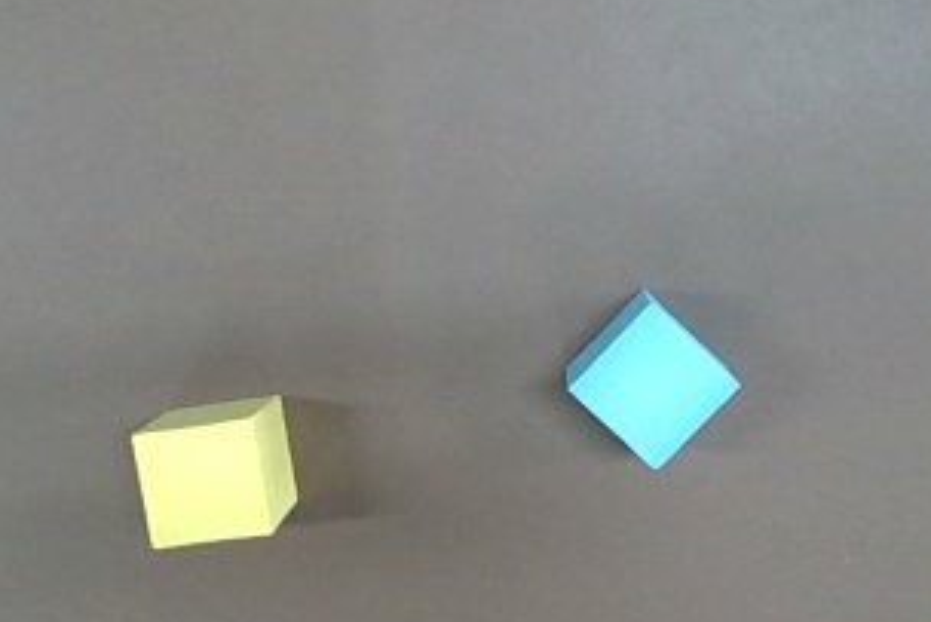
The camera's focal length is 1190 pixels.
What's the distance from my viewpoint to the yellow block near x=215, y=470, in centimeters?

58.8 cm from the camera.

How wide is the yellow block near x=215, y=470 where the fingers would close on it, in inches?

Around 3.0 in across.

